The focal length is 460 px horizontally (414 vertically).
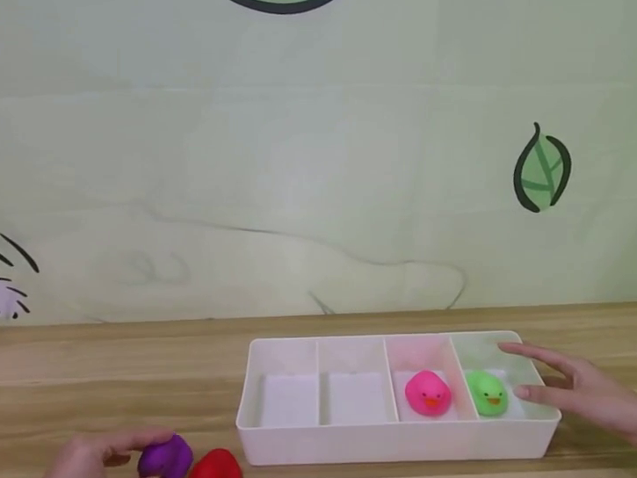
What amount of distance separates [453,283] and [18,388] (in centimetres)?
54.6

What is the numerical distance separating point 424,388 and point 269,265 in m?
0.239

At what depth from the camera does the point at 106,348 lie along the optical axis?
597 millimetres

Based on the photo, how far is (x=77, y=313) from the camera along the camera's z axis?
628 millimetres

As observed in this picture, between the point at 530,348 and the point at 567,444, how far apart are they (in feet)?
0.348

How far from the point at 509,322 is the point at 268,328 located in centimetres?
31.9

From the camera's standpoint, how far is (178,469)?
40.4 cm

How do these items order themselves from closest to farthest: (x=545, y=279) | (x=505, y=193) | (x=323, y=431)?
1. (x=323, y=431)
2. (x=505, y=193)
3. (x=545, y=279)

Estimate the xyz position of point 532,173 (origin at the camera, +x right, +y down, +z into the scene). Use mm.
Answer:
(232, -79, 490)

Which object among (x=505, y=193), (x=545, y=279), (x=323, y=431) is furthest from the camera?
(x=545, y=279)

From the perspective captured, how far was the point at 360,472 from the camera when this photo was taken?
1.445 ft

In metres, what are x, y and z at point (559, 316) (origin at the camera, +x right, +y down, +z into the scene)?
(0.318, 0.113, 0.602)

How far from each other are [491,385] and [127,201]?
0.446 m

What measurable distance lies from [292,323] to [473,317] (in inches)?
9.63

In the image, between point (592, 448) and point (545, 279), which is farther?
point (545, 279)

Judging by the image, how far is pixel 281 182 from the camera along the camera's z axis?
49.0 cm

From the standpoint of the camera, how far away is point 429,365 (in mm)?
512

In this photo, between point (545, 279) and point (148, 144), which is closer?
point (148, 144)

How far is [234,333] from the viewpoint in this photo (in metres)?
0.622

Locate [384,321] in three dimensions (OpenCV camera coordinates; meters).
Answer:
(0.090, 0.124, 0.623)

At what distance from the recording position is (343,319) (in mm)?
630

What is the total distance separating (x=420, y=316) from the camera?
0.628 metres
